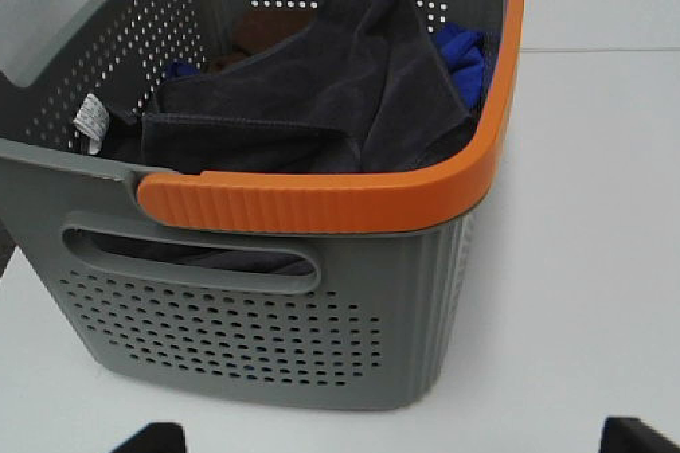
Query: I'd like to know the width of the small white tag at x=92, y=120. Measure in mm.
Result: 23 millimetres
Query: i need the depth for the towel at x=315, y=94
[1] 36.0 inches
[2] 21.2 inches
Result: 2
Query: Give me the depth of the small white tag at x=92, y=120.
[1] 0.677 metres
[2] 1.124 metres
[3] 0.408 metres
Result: 3
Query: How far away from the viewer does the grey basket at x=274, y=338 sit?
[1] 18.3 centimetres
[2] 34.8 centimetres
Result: 2
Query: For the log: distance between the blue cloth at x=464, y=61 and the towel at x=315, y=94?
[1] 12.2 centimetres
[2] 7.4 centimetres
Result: 1
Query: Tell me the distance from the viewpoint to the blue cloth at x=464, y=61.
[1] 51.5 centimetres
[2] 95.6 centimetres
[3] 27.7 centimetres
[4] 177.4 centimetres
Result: 1
